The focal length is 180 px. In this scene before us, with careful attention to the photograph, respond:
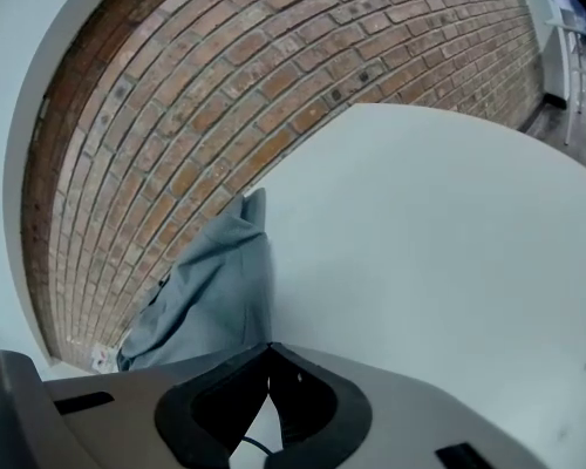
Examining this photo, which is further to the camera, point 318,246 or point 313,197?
point 313,197

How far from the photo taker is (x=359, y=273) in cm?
13.3

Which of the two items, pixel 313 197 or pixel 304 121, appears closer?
pixel 313 197

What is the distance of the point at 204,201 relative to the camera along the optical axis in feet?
1.612

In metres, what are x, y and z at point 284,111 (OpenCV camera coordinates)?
(-0.016, -0.321, 0.427)

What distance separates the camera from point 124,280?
535mm

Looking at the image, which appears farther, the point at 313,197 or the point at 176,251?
the point at 176,251

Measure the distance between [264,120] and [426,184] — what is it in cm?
42.3

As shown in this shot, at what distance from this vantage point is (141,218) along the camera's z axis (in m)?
0.450

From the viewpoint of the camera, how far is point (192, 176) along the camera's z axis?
44.5cm

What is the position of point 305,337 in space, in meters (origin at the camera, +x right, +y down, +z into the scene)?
(0.011, 0.079, 0.124)

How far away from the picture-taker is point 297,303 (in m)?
0.150

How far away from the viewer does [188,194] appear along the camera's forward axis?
0.466 metres

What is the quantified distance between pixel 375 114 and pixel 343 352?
14.17 inches

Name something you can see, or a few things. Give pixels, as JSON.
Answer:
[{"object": "garment", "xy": [209, 289]}]

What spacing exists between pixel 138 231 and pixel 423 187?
2.313ft

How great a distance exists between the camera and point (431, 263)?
10.4cm

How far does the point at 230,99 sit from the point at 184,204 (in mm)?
318
